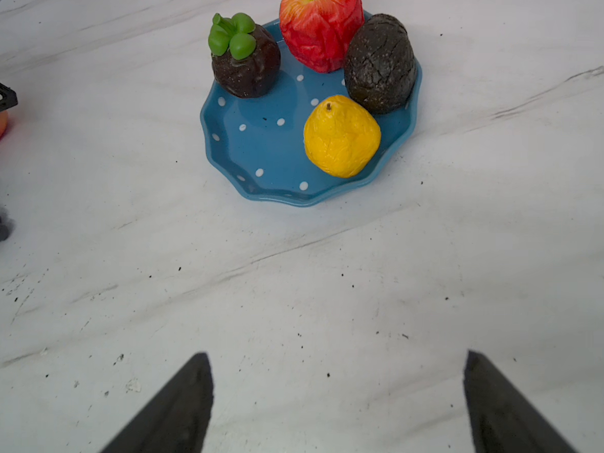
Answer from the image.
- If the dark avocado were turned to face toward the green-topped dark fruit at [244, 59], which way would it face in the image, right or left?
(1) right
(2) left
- (2)
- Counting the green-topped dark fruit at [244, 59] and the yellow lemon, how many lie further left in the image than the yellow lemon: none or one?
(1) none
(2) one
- (2)
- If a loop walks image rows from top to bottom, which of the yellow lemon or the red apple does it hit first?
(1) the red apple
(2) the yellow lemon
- (1)
